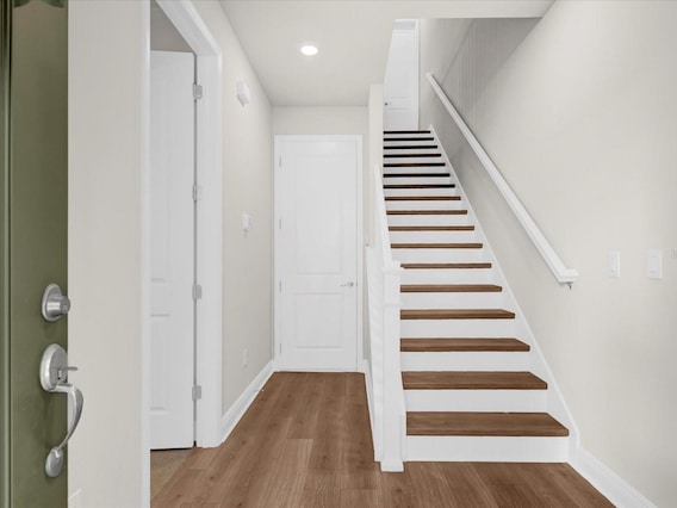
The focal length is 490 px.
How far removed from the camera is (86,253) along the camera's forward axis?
1.42m

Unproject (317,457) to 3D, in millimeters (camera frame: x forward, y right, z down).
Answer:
(2671, -115, 1115)

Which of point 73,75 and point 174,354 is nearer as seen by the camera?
point 73,75

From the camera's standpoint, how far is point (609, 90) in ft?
7.52

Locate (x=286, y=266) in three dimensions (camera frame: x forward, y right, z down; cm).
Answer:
(488, -52, 13)

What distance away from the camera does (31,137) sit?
0.67m

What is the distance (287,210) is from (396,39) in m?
4.22

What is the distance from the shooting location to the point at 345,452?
9.00 feet

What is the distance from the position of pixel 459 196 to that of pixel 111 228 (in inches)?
155

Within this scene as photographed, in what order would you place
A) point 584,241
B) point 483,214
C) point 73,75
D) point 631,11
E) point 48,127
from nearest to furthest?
point 48,127 < point 73,75 < point 631,11 < point 584,241 < point 483,214

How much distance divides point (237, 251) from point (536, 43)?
7.88 feet

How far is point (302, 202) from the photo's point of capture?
193 inches

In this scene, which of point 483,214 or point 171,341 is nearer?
point 171,341

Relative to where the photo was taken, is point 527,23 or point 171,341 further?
point 527,23

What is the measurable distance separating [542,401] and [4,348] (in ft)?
9.42

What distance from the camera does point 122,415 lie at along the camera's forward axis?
165 centimetres

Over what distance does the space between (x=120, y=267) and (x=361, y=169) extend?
3.48 m

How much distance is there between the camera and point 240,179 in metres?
3.49

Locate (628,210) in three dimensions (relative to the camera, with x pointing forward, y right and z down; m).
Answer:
(2.13, 1.27, -0.19)

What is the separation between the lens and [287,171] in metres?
4.90

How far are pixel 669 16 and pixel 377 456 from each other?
7.82ft

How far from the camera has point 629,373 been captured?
2137mm

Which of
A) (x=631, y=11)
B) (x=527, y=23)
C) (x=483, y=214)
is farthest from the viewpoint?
(x=483, y=214)
